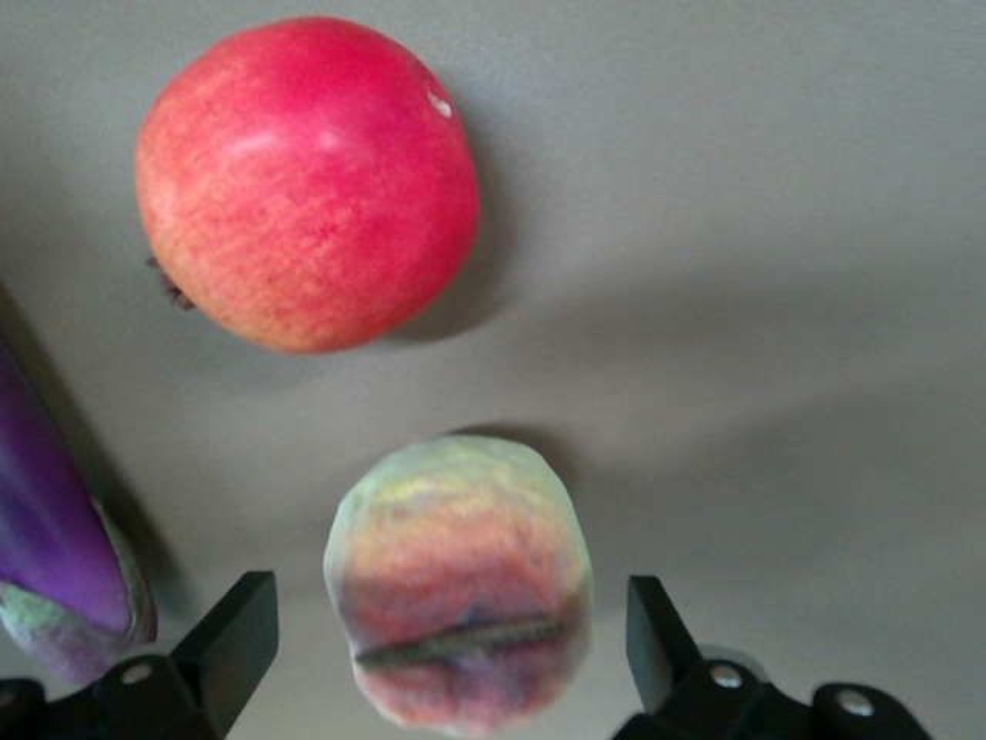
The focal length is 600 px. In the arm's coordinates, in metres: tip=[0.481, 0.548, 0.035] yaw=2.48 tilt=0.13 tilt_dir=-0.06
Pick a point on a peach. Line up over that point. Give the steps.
Peach: pixel (459, 594)
Spot straight below the gripper: (457, 589)
Offset right in the image ≈ 0.005 m
Offset up in the image ≈ 0.014 m
Image right, in the arm's axes = (cos(yaw), sin(yaw)) = (cos(2.48), sin(2.48)) = (-0.789, 0.614)
Image up, in the arm's axes = (-sin(yaw), cos(yaw)) = (-0.614, -0.789)
Move = offset right × image right + offset up × image up = 0.005 × (-0.789, 0.614) + 0.014 × (-0.614, -0.789) = (-0.013, -0.008) m
New position = tip + move = (0.481, 0.548) + (-0.013, -0.008) = (0.468, 0.540) m
Distance to move = √((-0.013)² + (-0.008)²) = 0.015 m
Lined up to begin with (within 0.02 m)? 0.015 < 0.02, so yes
